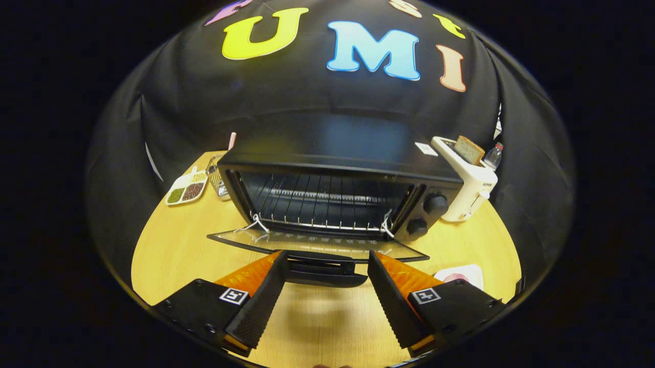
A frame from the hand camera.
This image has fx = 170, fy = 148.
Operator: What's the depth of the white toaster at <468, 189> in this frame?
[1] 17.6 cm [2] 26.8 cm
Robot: [2]
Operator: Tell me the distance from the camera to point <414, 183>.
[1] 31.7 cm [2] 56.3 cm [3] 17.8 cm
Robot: [3]
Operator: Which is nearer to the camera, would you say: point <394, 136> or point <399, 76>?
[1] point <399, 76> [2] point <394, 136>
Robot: [2]
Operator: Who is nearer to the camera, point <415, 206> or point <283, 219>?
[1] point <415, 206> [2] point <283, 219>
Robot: [1]
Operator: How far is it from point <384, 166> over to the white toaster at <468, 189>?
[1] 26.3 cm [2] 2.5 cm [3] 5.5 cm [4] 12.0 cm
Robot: [1]
